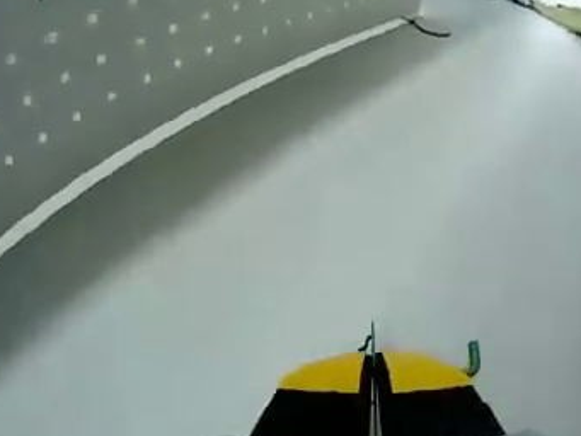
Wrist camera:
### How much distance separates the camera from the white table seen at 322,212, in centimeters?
19.9 centimeters.

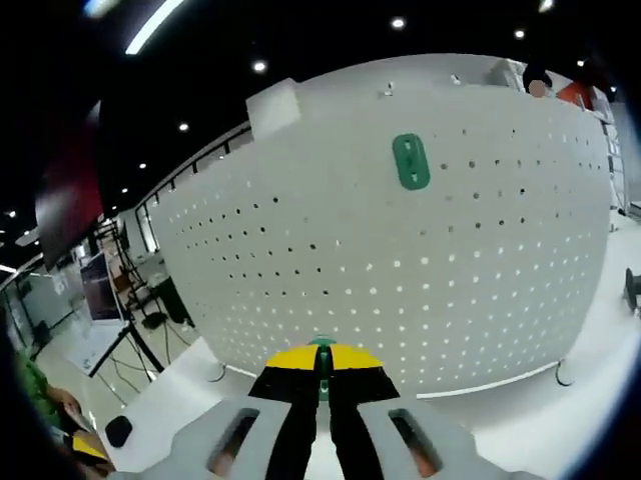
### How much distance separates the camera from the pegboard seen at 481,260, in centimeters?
15.2 centimeters.

